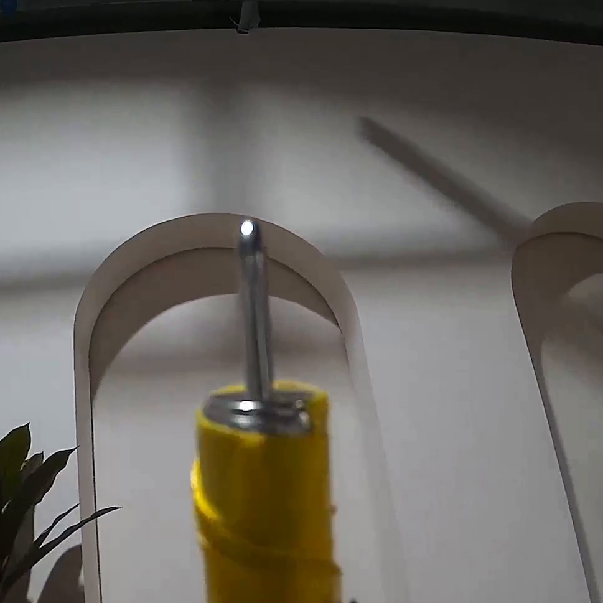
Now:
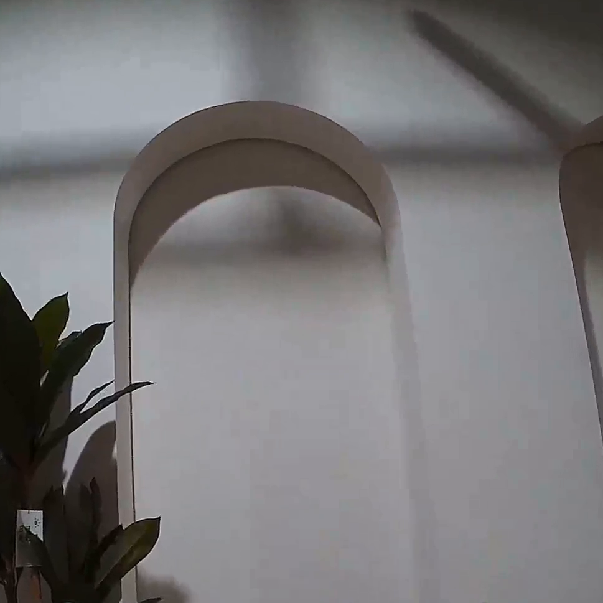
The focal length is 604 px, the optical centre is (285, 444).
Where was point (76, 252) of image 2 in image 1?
[37, 372]
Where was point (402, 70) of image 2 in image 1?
[354, 178]
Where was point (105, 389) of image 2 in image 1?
[69, 515]
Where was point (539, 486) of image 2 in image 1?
[518, 585]
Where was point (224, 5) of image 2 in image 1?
[177, 118]
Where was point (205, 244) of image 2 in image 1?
[166, 354]
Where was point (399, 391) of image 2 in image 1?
[370, 493]
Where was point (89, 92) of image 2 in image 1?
[46, 208]
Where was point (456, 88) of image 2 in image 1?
[407, 193]
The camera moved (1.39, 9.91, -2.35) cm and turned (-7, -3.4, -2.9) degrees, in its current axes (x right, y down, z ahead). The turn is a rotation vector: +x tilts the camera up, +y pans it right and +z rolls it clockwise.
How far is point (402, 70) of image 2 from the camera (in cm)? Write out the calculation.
In image 1: (354, 178)
Lens distortion: too large to triangulate
Estimated depth: about 175.6 cm
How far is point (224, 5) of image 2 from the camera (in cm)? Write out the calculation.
In image 1: (177, 118)
Lens distortion: too large to triangulate
Estimated depth: about 176.1 cm
